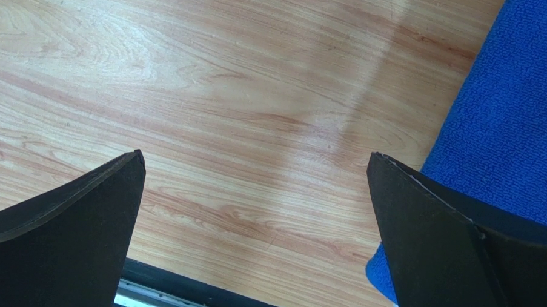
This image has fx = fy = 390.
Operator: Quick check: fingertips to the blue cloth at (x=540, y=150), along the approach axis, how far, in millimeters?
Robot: 12mm
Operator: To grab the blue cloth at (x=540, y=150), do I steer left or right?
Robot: Right
